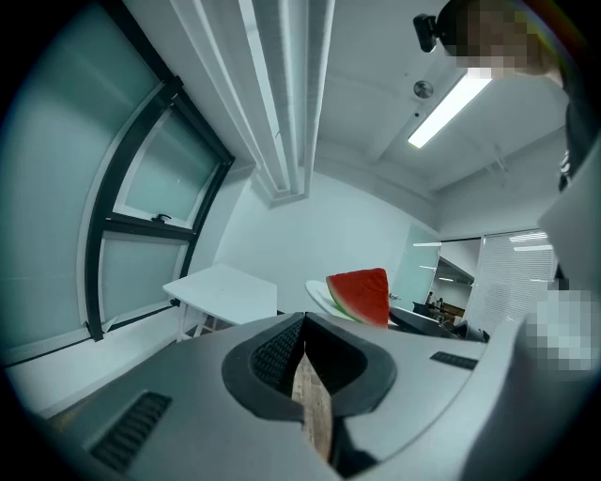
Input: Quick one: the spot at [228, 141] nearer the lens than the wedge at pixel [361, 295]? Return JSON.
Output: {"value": false}
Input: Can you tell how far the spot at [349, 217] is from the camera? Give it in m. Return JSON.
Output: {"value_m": 2.139}
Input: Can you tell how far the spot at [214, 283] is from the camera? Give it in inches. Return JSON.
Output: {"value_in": 32.3}
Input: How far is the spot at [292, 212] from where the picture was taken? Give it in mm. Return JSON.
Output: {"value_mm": 2163}
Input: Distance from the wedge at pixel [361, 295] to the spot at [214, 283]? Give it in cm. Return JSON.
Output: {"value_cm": 95.1}
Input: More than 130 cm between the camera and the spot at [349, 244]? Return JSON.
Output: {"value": true}
